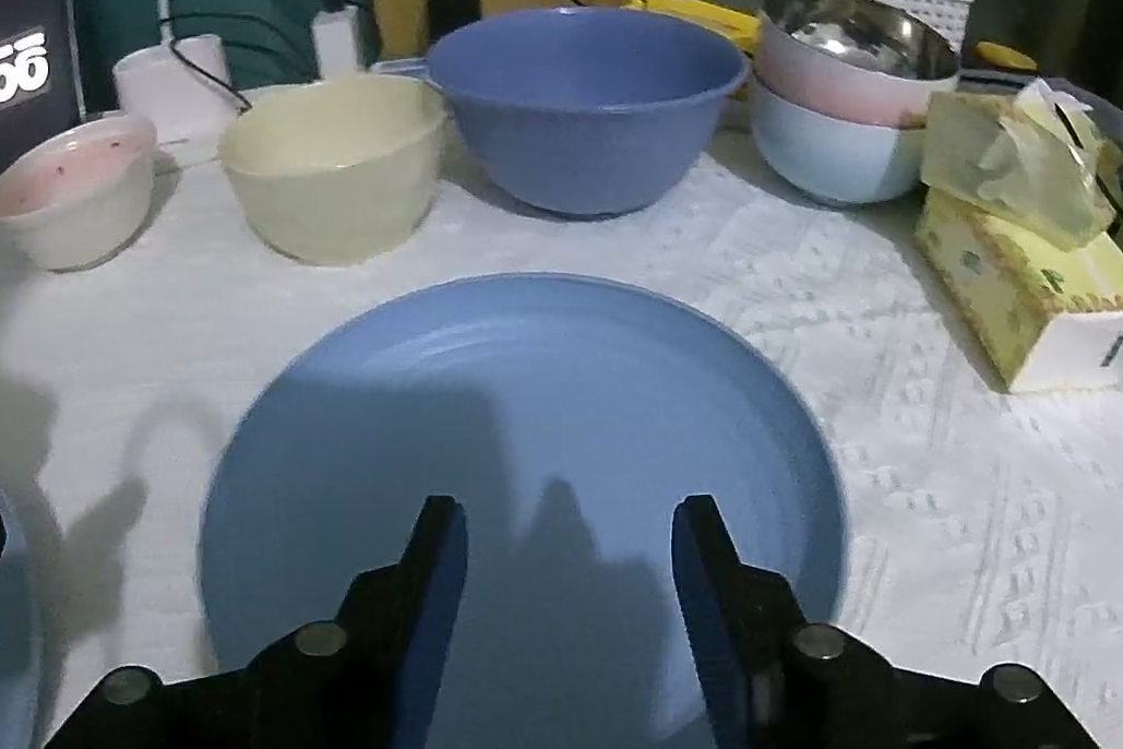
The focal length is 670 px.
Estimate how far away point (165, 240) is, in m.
0.340
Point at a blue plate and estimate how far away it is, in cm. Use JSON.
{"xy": [568, 407], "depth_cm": 23.6}
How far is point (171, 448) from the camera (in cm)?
23.4
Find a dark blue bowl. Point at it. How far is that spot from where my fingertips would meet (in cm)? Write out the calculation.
Where the fingertips would meet: pixel (574, 522), depth ≈ 12.9 cm
Dark blue bowl: pixel (586, 113), depth ≈ 26.6 cm
Forward = object depth - fingertip depth = 26.6 - 12.9 = 13.7 cm
Right of the fingertips ≈ 0.6 cm
Down from the fingertips ≈ -12.8 cm
Straight-line distance = √(forward² + right² + down²) = √(13.7² + 0.6² + (-12.8)²) = 18.8 cm
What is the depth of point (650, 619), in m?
0.180
